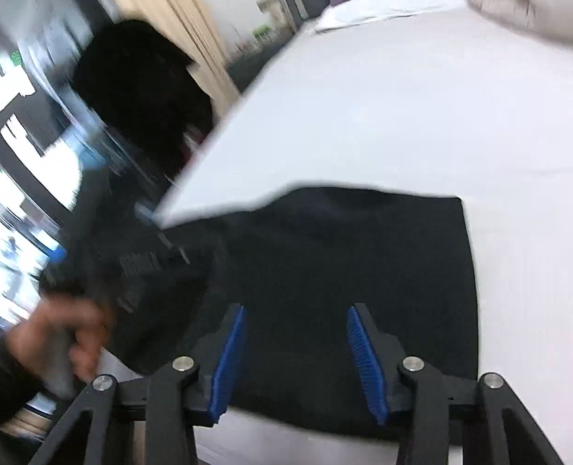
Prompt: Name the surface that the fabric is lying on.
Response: A flat white surface

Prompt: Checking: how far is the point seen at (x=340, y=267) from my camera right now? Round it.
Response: 26 cm

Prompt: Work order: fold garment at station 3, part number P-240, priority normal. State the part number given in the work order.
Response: P-240

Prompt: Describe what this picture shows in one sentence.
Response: A gripper with two dark fingers with blue inner faces is held over a piece of black fabric lying on a large white surface, with a blurry hand at the left.

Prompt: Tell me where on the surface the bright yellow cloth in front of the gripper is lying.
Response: The cloth in front of the gripper is black, not yellow, and it lies near the edge of the surface.

